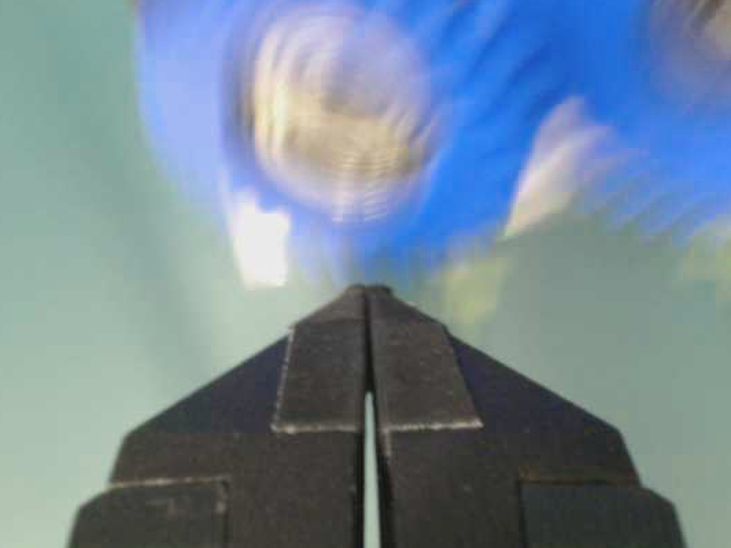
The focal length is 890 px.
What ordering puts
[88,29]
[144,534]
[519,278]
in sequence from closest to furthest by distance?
1. [144,534]
2. [88,29]
3. [519,278]

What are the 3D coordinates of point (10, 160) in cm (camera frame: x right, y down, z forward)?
(-9.2, -2.9, 23.0)

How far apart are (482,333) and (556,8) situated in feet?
0.421

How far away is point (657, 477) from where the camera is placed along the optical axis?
0.274 m

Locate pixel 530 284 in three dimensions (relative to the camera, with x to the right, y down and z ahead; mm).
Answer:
(44, 3, 239)

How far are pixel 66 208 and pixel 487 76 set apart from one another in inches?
5.55

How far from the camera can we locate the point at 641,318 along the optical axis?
0.243 meters

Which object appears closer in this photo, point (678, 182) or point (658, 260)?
point (678, 182)

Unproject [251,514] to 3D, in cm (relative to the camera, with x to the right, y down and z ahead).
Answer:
(-1.0, 2.1, 7.8)

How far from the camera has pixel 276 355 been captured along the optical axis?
10.8cm

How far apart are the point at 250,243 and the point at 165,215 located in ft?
0.077

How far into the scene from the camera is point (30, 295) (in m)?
0.254

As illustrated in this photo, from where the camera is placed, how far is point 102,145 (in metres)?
0.226

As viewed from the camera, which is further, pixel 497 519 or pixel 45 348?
pixel 45 348

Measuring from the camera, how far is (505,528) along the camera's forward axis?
7.8 centimetres

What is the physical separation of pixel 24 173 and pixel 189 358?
0.070m

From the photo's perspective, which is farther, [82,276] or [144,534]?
[82,276]

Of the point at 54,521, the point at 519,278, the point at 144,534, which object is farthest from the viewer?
the point at 54,521

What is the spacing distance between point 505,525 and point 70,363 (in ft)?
0.703

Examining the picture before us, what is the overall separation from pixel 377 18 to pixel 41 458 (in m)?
0.214

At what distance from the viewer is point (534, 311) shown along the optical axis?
0.244 metres

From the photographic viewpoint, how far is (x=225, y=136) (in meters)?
0.145

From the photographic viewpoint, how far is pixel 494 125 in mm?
142
